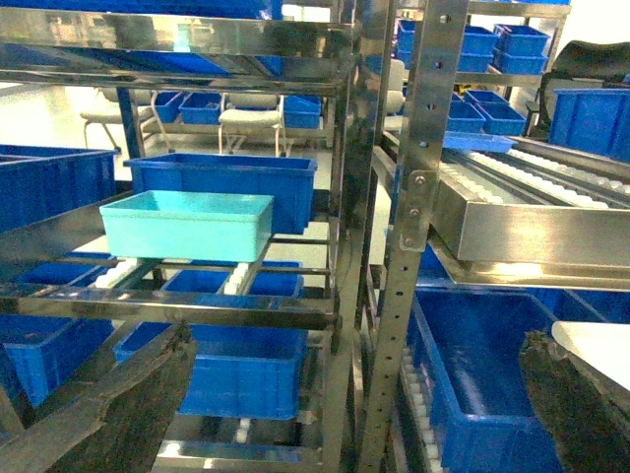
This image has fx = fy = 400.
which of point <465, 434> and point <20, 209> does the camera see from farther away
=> point <20, 209>
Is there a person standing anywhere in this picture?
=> No, nobody is visible.
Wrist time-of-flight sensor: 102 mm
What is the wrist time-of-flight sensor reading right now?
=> 102 mm
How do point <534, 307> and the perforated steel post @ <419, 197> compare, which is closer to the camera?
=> perforated steel post @ <419, 197>
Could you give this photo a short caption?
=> Plastic bins sit on a metal rack fitted with roller tracks.
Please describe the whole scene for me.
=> A metal rack with perforated upright posts fills the view, with plastic bins on several of its levels, most of them blue and one a pale turquoise. Some levels have rows of pale rollers, and white chairs can be seen behind the rack. Dark, blurry shapes, probably the gripper's fingers, poke in at the lower left and right.
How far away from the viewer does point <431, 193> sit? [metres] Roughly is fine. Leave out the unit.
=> 0.56
